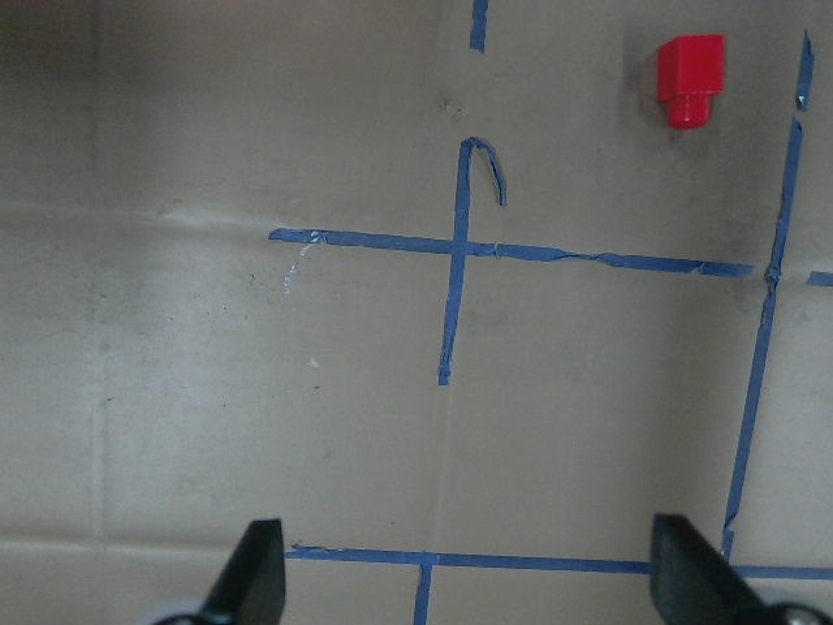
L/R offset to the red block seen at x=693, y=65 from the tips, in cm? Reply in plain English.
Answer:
Seen from the wrist camera, the red block seen at x=693, y=65 is offset from the fingertips by 16.6 centimetres right.
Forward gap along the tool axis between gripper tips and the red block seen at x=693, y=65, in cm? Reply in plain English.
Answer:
The approach depth from the fingertips to the red block seen at x=693, y=65 is about 25.7 centimetres.
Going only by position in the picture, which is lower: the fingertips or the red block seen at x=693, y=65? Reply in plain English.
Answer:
In the picture, the fingertips appear lower than the red block seen at x=693, y=65.
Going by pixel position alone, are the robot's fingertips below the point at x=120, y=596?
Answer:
No.
